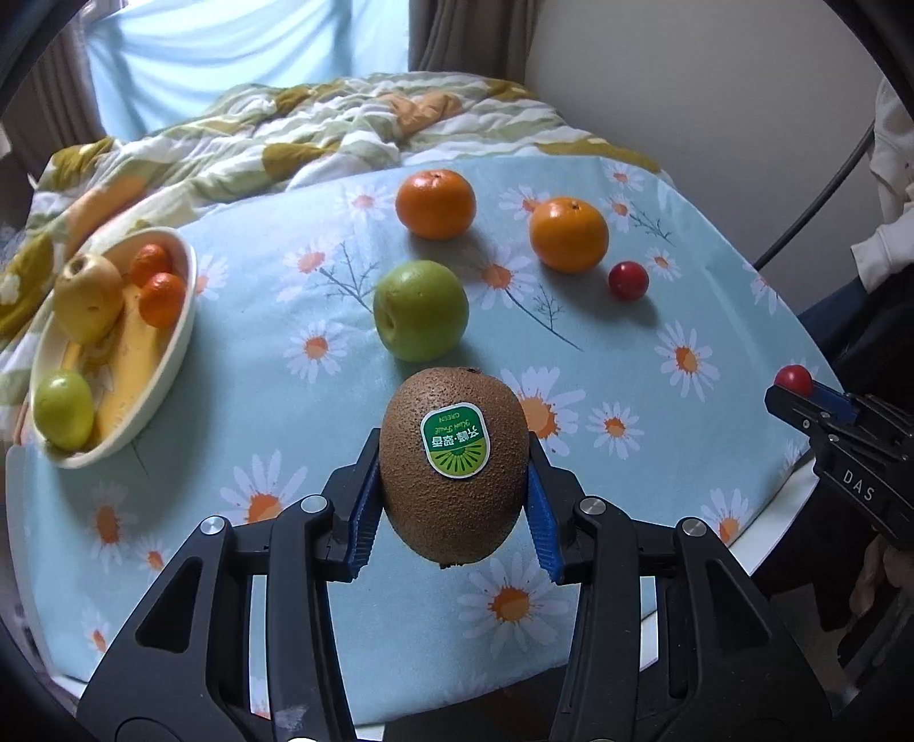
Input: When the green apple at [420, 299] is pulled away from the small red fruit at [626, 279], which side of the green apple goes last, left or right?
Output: Right.
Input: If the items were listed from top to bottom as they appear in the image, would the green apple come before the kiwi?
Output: Yes.
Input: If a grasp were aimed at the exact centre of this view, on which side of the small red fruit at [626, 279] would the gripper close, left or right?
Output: Left.
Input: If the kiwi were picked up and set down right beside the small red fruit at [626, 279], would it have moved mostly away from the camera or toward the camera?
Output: Away from the camera.
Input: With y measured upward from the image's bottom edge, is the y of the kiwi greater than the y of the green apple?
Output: No.
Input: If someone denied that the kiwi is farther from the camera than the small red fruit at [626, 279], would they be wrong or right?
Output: Right.
